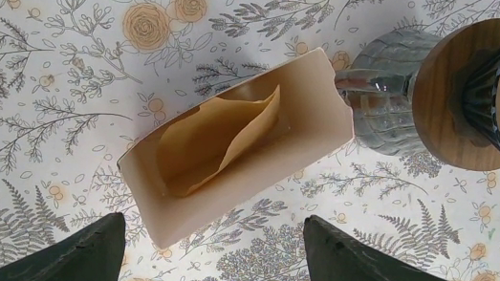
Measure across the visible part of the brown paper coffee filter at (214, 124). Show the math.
True span ≈ 4.3 cm
Endpoints: (201, 105), (236, 157)
Apparent span = √((236 − 201)² + (157 − 105)²) = 63 px
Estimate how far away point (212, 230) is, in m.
0.35
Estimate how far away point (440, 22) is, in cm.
34.2
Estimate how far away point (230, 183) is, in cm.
24.9
